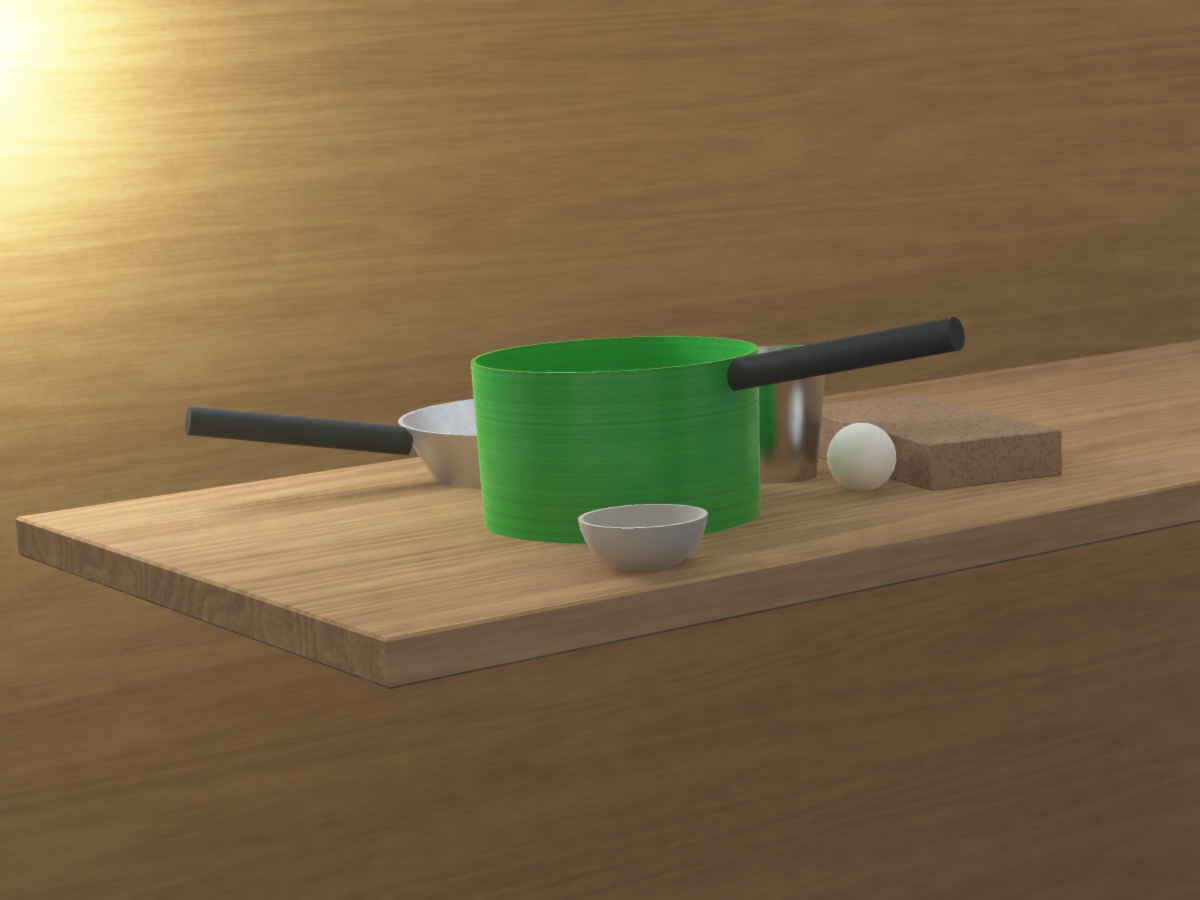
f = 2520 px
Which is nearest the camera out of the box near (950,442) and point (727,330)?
the box near (950,442)

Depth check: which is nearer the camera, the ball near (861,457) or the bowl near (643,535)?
the bowl

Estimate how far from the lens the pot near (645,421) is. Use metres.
1.66 m

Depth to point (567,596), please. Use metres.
1.51 m

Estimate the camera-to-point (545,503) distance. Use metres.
1.68 m

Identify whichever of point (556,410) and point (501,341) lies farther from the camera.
point (501,341)

